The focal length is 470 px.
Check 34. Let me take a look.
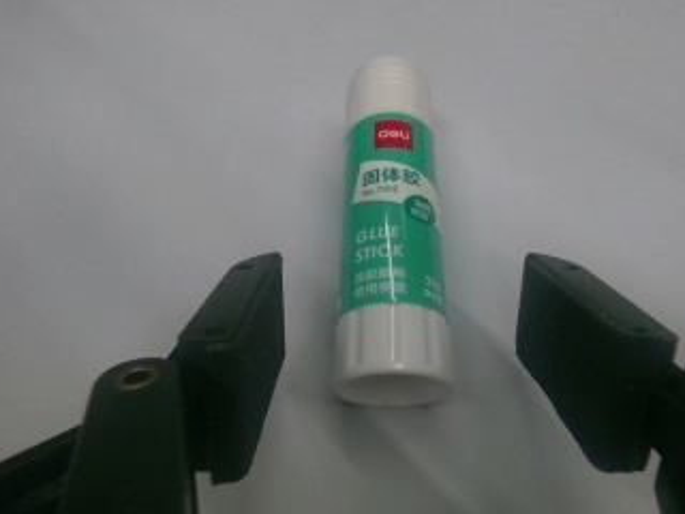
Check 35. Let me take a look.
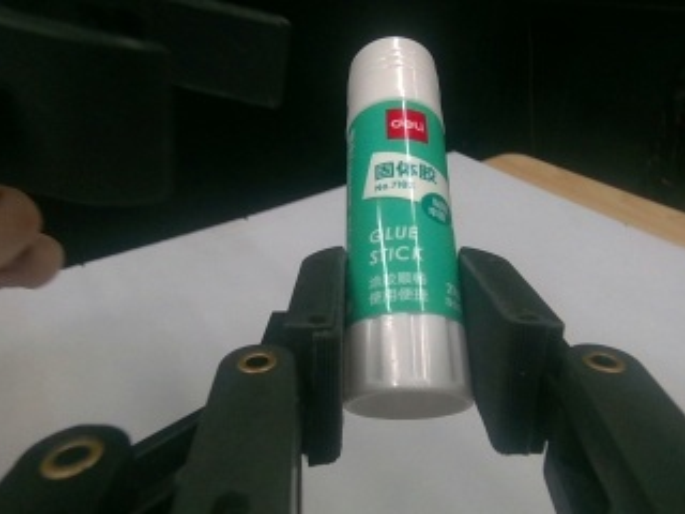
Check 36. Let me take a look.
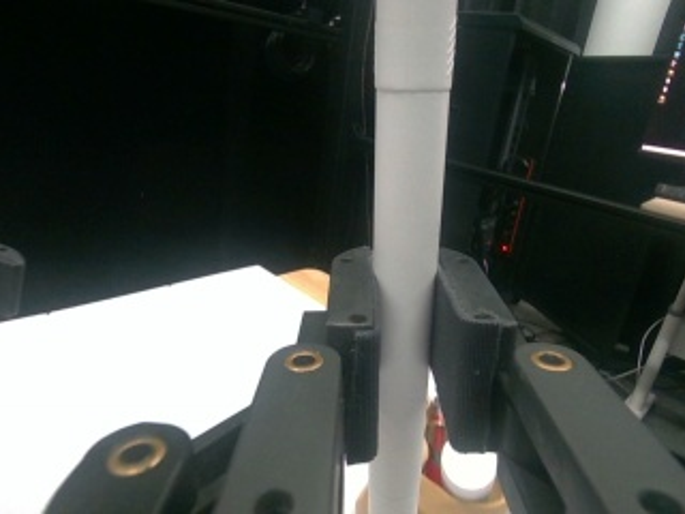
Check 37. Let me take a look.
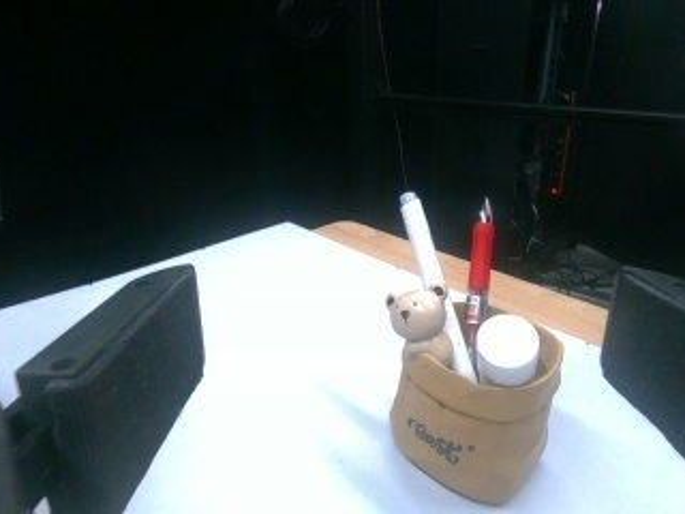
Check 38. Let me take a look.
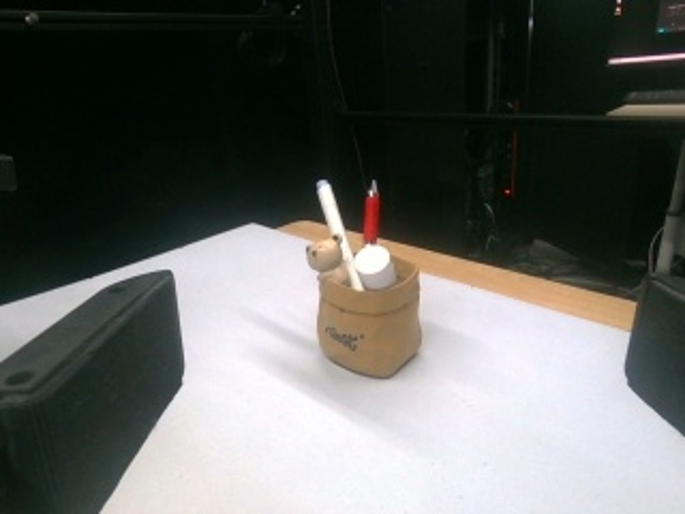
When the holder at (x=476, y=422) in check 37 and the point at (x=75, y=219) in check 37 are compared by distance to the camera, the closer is the holder at (x=476, y=422) in check 37.
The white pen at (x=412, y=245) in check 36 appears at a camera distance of nine centimetres.
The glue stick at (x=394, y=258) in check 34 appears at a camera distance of ten centimetres.
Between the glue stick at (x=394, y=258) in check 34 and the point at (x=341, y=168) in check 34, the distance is six centimetres.
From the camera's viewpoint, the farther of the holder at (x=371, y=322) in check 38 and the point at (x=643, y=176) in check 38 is the point at (x=643, y=176) in check 38.
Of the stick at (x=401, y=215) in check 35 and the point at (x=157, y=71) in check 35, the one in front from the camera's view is the point at (x=157, y=71) in check 35.
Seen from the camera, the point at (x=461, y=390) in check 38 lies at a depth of thirty-four centimetres.
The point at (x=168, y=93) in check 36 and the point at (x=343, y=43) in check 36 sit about fifty-three centimetres from each other.
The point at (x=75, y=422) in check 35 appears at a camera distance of twenty-three centimetres.
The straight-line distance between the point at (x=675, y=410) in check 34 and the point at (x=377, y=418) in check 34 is six centimetres.
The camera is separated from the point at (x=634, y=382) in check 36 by one hundred sixty-four centimetres.
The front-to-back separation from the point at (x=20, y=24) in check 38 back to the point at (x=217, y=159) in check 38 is forty-four centimetres.
